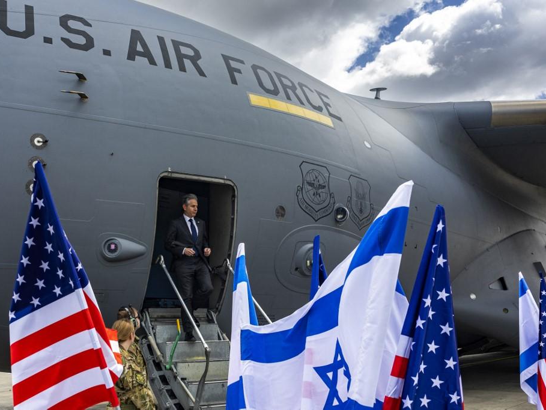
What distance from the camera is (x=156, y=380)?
17.0 ft

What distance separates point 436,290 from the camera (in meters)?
2.81

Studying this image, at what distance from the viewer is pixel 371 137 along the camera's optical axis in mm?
8033

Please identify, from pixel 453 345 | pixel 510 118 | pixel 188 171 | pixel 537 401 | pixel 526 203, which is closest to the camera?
pixel 453 345

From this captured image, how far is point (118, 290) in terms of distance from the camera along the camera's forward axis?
17.5 ft

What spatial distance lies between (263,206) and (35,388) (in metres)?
3.44

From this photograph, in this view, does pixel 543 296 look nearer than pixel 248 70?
Yes

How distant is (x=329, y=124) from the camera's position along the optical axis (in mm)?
7239

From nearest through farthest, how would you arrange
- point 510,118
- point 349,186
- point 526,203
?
1. point 349,186
2. point 510,118
3. point 526,203

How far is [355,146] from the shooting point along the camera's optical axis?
7490 mm

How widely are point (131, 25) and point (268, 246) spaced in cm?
259

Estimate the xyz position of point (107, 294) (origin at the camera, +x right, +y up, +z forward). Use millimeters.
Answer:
(-1470, -799, 5310)

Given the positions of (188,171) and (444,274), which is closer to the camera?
(444,274)

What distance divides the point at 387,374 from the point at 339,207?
3.72m

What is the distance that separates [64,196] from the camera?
493 cm

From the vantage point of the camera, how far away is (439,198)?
29.3ft

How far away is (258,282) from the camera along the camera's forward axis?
6297 mm

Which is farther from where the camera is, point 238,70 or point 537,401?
point 238,70

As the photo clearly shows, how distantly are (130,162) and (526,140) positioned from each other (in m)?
7.78

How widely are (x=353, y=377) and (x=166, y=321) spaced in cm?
381

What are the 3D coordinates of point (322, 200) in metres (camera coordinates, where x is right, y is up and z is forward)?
(0.56, 0.05, 6.73)

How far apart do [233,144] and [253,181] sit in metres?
0.42

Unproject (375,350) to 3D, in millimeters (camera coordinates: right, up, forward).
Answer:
(404, -572, 2346)
